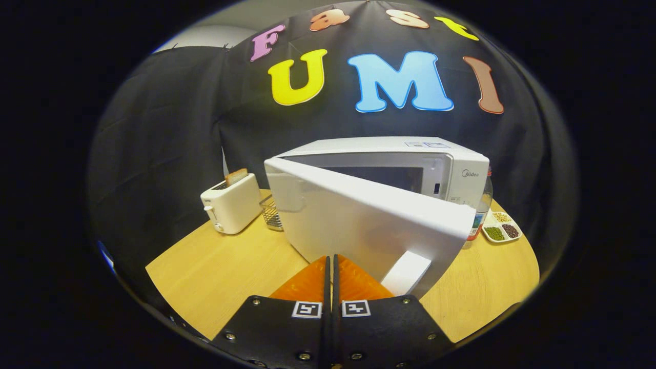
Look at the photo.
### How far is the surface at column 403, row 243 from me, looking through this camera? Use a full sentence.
In camera coordinates, the surface at column 403, row 243 has a depth of 10.9 centimetres.

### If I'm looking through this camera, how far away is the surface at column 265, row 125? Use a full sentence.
Looking through the camera, the surface at column 265, row 125 is about 67.7 centimetres away.

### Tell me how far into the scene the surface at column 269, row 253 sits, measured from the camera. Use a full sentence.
The z-distance from the camera to the surface at column 269, row 253 is 37.0 centimetres.

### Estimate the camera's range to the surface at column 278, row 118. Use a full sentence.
In camera coordinates, the surface at column 278, row 118 has a depth of 64.4 centimetres.

